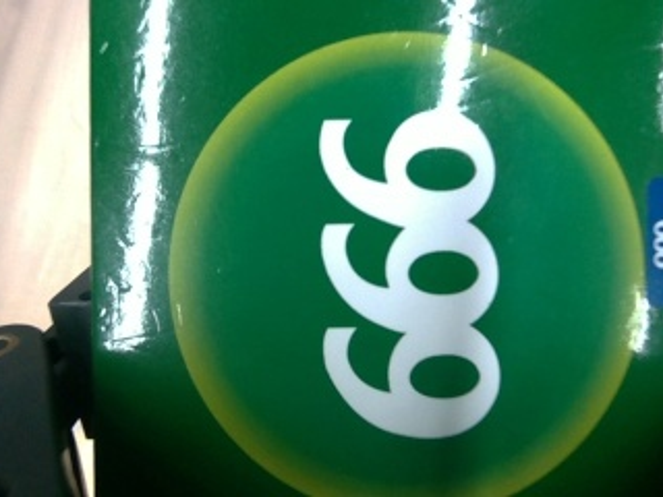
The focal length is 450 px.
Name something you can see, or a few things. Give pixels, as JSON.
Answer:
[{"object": "green box", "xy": [402, 249]}]

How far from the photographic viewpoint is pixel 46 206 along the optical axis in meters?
0.26

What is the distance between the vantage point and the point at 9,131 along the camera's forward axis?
0.26 m

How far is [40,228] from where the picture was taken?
0.25m

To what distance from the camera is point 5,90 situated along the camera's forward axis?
0.27 metres

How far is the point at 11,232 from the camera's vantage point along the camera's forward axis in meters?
0.25

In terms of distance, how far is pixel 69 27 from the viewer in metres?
0.27

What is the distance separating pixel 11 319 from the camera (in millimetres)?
248
